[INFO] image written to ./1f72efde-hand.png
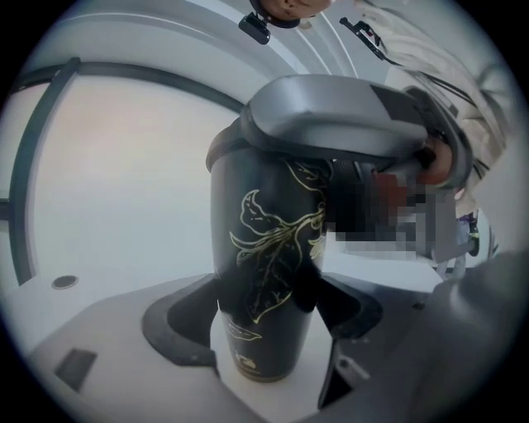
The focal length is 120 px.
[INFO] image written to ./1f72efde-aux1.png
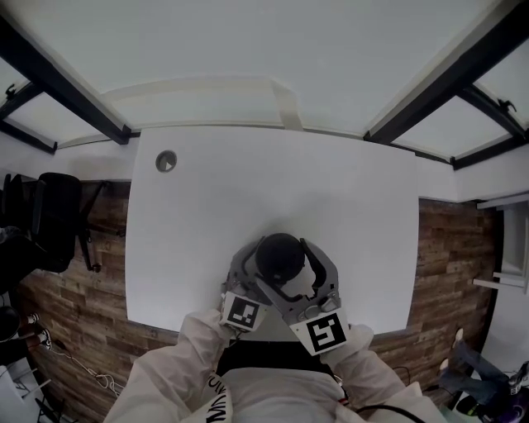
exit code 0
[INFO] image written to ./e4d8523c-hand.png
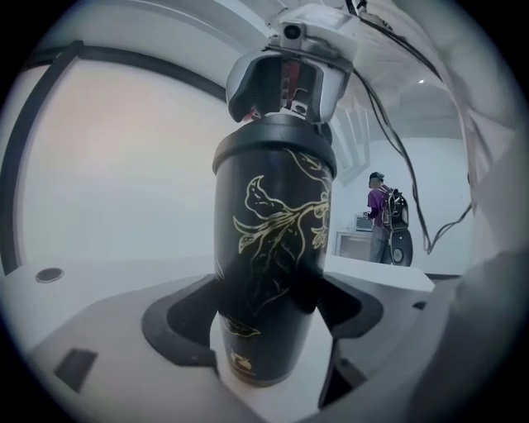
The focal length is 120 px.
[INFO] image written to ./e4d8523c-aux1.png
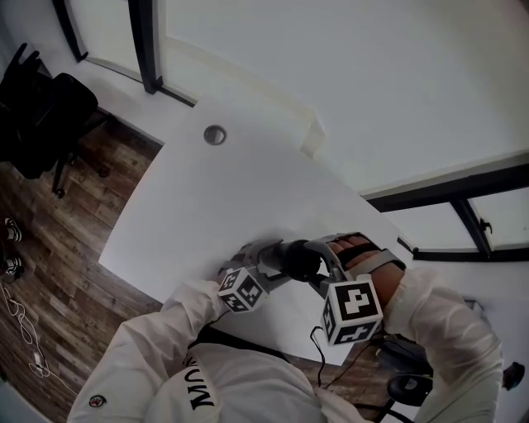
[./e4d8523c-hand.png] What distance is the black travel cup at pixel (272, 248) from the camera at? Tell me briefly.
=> Depth: 3.0 inches.
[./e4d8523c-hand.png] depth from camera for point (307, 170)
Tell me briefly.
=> 3.1 inches, roughly.
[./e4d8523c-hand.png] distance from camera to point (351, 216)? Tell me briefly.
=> 84.7 inches.
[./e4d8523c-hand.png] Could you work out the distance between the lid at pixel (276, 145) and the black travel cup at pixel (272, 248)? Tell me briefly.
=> Roughly 2.6 inches in a straight line.
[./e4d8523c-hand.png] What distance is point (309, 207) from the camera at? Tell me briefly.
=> Close to 3.2 inches.
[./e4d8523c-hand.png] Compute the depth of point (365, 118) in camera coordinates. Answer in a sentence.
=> That's 39.6 inches.
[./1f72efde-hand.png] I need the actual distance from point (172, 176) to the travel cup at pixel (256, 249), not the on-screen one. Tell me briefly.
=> ~29.2 inches
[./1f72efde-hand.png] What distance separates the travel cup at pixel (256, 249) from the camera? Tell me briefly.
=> Around 2.9 inches.
